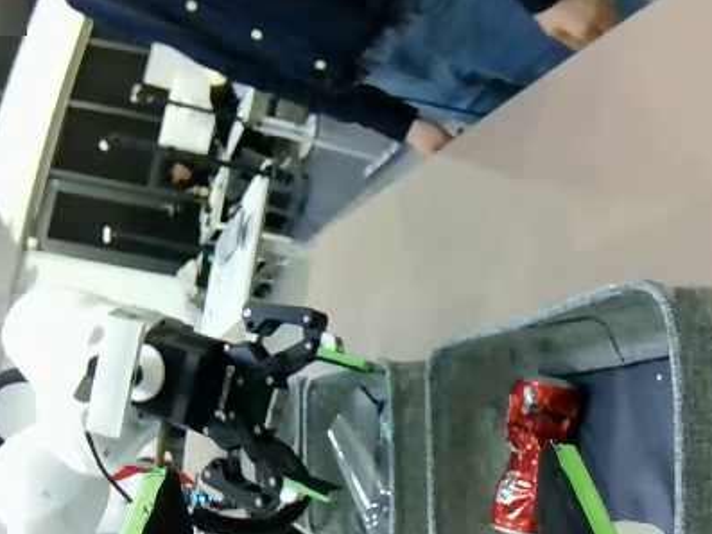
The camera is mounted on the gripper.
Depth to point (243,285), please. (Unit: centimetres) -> 230.6 centimetres
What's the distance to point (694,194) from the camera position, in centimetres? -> 43.2 centimetres
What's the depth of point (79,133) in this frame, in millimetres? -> 5147 millimetres
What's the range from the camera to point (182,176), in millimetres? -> 5483 millimetres
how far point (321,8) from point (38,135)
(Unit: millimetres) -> 4876 millimetres
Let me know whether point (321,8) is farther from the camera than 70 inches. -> No
